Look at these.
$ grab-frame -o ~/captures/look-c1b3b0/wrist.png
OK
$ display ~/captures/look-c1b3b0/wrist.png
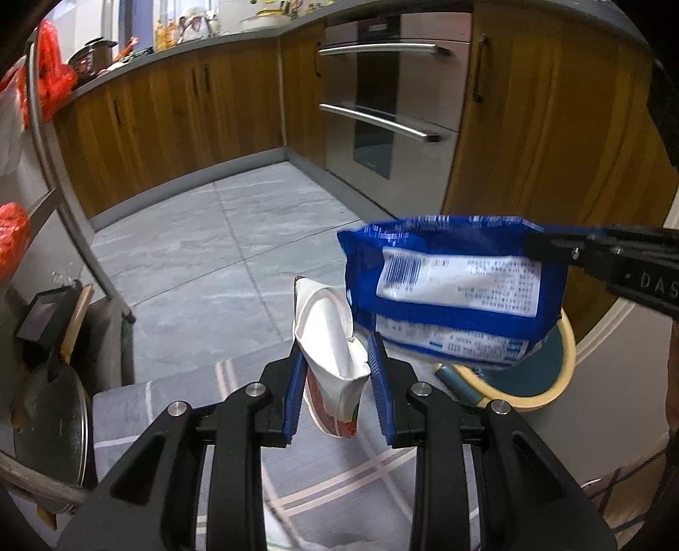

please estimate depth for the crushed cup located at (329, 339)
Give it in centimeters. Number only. 10.2
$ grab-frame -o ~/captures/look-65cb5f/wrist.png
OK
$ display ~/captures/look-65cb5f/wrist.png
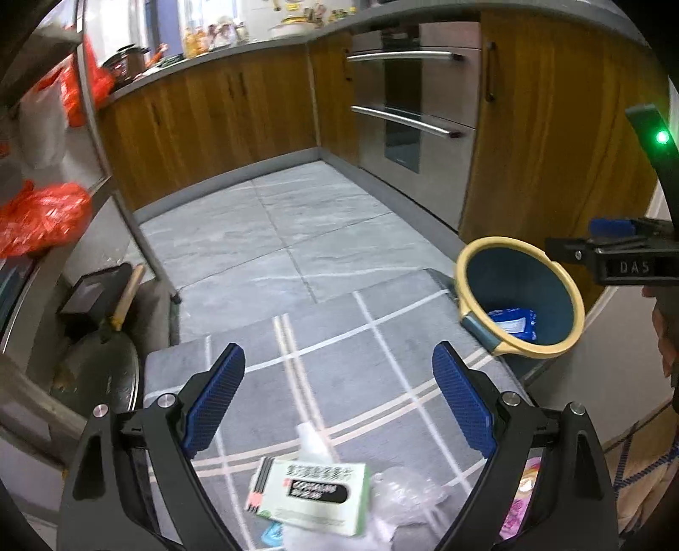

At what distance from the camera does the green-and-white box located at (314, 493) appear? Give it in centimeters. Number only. 17.1
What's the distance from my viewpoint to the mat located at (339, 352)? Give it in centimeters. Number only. 34.2
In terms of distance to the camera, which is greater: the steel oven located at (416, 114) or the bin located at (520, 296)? steel oven
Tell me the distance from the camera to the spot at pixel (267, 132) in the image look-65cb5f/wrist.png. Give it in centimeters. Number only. 124.1
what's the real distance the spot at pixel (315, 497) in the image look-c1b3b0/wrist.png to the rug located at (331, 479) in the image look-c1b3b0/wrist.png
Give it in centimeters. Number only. 2.7
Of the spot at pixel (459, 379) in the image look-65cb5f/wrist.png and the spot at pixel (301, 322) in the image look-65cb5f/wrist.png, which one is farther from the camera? spot at pixel (301, 322) in the image look-65cb5f/wrist.png
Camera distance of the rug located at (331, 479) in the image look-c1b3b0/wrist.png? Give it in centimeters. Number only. 21.2
